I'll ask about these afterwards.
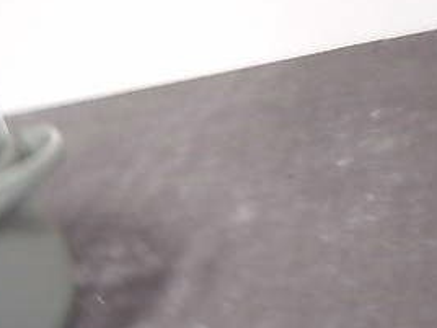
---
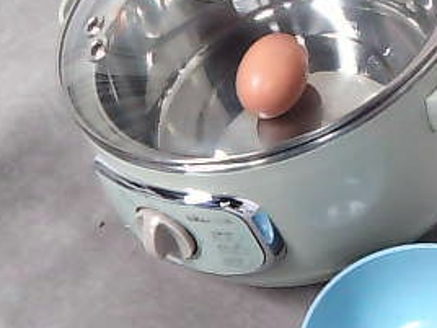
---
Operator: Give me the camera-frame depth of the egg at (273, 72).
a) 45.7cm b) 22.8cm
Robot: a
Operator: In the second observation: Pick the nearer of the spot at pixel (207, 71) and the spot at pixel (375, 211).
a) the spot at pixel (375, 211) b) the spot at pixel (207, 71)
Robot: a
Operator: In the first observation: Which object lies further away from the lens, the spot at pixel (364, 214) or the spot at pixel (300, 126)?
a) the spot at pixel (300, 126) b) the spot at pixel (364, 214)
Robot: a
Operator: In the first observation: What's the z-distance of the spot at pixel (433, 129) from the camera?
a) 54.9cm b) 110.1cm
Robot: a
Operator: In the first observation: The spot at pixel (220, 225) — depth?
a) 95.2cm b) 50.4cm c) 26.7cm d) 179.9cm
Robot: b
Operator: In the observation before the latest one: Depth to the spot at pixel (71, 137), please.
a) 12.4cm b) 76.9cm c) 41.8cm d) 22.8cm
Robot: b
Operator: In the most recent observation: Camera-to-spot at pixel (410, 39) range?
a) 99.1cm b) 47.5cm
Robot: b
